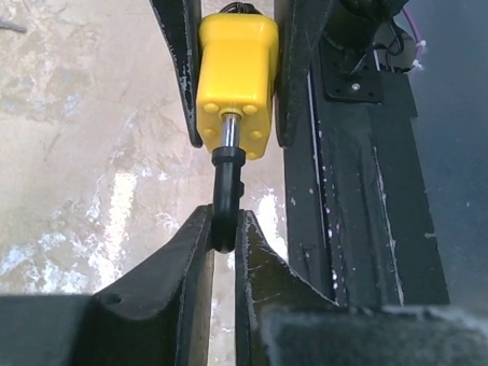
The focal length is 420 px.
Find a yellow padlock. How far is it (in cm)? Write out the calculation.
Location: (239, 43)
Edge pixels: (198, 84), (272, 87)
Size in pixels = sqrt((272 - 198)^2 + (87 - 84)^2) = 74 px
Physical size ≈ 2.4 cm
Depth = focal length * physical size / size in pixels = 420 * 2.4 / 74 = 13.6 cm
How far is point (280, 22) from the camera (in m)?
0.155
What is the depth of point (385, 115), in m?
0.487
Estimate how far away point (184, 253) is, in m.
0.103
